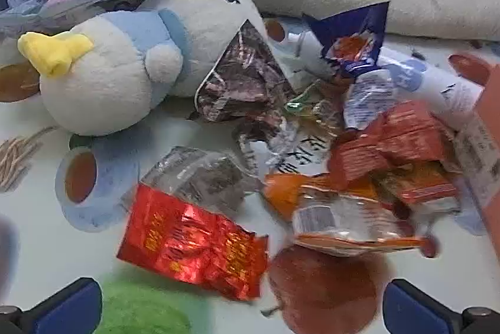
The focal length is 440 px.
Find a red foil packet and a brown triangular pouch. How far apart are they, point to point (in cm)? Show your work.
Red foil packet: at (195, 244), depth ≈ 29.3 cm
Brown triangular pouch: at (239, 75), depth ≈ 36.2 cm
Offset in the image plane ≈ 13.3 cm
Depth offset = 36.2 - 29.3 = 6.9 cm
Total distance = √(offset in the image plane² + depth offset²) = √(13.3² + 6.9²) = 15.0 cm
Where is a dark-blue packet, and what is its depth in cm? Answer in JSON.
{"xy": [354, 39], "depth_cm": 41.3}
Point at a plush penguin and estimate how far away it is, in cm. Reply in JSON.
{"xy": [121, 69], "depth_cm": 31.1}
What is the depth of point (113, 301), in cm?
27.3
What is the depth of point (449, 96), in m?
0.434
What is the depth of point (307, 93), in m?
0.421
